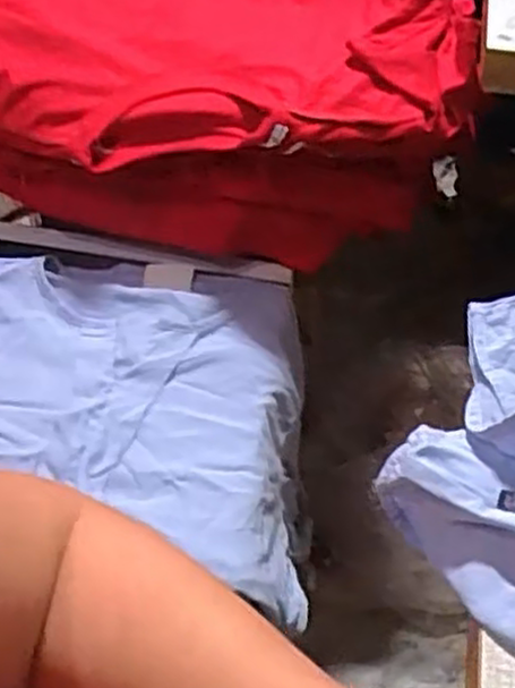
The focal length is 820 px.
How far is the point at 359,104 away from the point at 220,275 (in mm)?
238

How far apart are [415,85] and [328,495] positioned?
581 mm

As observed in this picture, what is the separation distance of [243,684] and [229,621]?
0.084 feet

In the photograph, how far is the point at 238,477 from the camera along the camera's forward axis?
720 millimetres

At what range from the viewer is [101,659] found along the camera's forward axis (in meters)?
0.34

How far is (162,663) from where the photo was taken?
32.6 cm

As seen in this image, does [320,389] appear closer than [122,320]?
No

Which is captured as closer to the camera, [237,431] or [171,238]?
[237,431]

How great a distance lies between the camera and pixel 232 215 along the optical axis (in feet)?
2.72

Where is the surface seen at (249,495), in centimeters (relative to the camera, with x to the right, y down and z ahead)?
(-0.6, 13.0, 71.4)

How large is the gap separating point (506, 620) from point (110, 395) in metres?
0.47

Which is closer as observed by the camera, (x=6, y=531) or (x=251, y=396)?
(x=6, y=531)

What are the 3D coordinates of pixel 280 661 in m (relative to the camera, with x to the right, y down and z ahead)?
(0.009, 0.122, 0.323)

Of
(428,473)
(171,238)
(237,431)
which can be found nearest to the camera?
(428,473)

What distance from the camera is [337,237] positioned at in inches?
33.41

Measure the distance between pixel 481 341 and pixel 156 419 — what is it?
369 millimetres

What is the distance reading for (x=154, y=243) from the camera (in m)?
0.87

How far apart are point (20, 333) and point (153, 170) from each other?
202 millimetres

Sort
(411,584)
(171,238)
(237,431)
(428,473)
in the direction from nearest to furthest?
(428,473)
(237,431)
(171,238)
(411,584)

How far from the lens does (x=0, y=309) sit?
0.82 m

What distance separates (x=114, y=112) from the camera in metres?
0.76

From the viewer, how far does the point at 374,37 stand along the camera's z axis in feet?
2.53

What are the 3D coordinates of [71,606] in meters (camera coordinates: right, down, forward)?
(-0.074, 0.105, 0.342)
